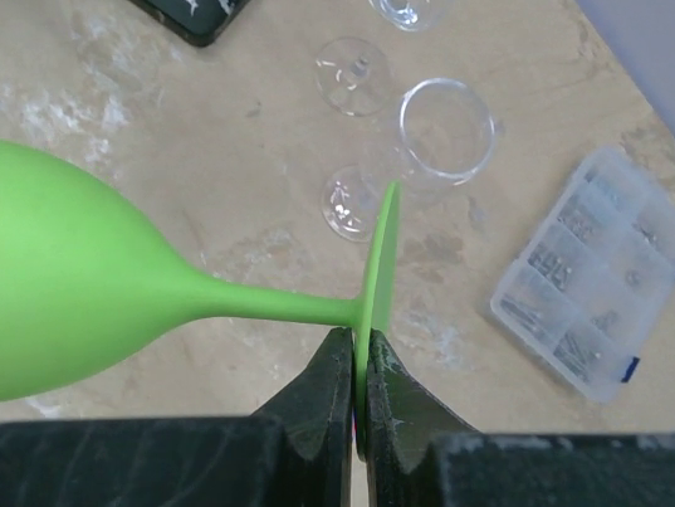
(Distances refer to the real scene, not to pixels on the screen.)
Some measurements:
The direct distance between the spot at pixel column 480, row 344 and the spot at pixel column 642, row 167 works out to 26.9 cm.
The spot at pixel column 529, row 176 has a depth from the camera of 51.8 cm.
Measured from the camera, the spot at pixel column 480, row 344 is 47.8 cm away.
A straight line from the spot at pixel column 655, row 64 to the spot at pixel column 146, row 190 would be 51.5 cm long.
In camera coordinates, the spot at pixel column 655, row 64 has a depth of 54.5 cm.
